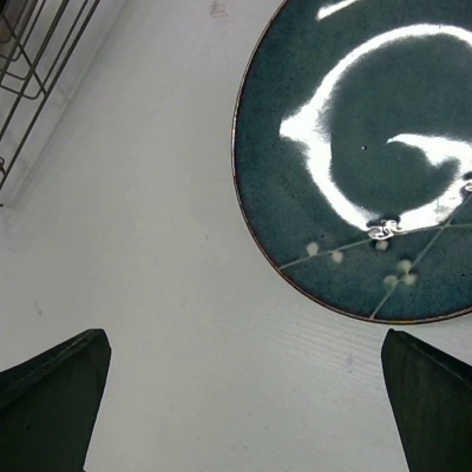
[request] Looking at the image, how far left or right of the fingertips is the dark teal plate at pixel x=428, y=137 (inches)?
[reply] right by 4.0
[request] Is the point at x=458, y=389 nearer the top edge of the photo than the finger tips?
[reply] no
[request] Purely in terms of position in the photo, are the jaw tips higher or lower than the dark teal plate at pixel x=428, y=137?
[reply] lower
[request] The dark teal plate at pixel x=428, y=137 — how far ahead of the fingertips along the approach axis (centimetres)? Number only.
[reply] 14.0
